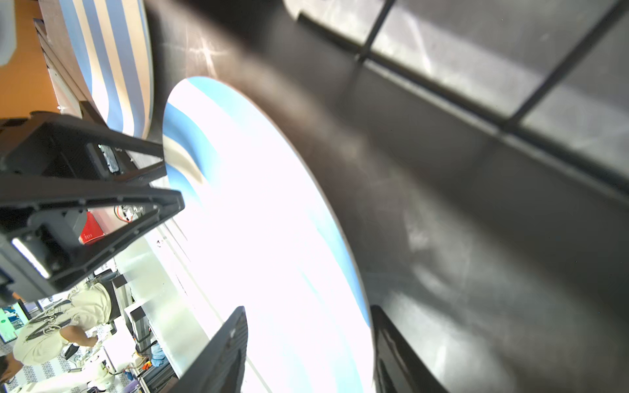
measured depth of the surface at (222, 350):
0.07 m
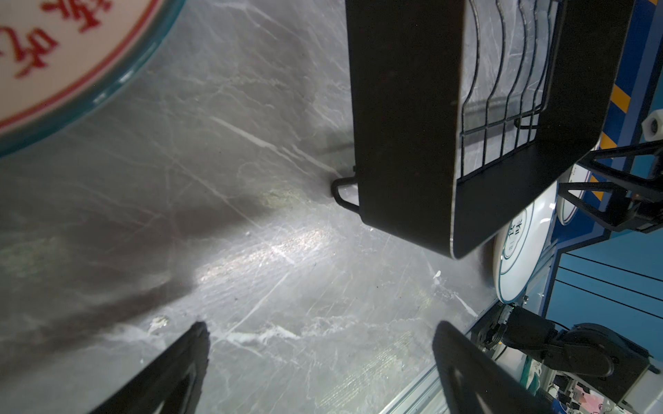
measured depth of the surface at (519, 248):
0.38 m
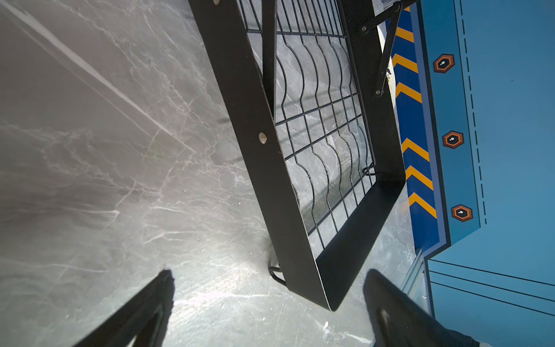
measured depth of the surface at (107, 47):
0.14 m
